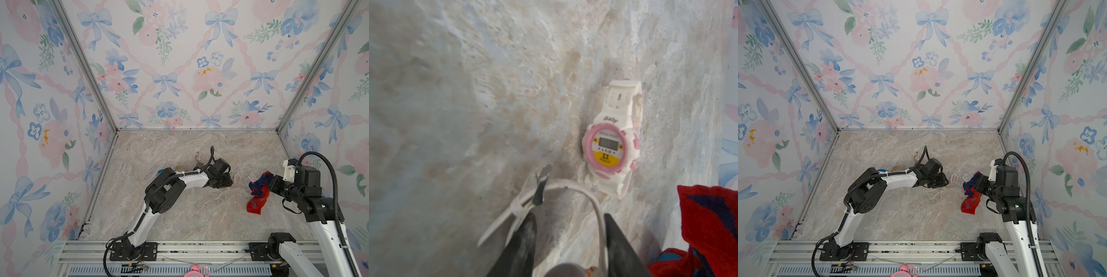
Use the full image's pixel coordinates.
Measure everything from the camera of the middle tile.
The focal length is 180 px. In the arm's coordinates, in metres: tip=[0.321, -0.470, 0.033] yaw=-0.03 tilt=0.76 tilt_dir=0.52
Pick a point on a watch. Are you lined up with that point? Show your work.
Watch: pixel (611, 147)
Going straight down, the gripper lands at: (554, 208)
Gap right in the picture: about 0.024 m
Gap up in the picture: about 0.035 m
Picture right, in the arm's axes = (cos(yaw), sin(yaw)) = (cos(-0.03), sin(-0.03)) = (1.000, -0.030)
Picture up, in the arm's axes = (-sin(yaw), cos(yaw)) = (0.030, 1.000)
Move = gap right * picture right + gap up * picture up = 0.024 * (1.000, -0.030) + 0.035 * (0.030, 1.000) = (0.025, 0.034) m
New position = tip + move = (0.321, -0.470) + (0.025, 0.034) = (0.346, -0.436) m
Distance to move = sqrt(0.025^2 + 0.034^2) = 0.042 m
Lined up (within 0.02 m)? 0.042 >= 0.02, so no
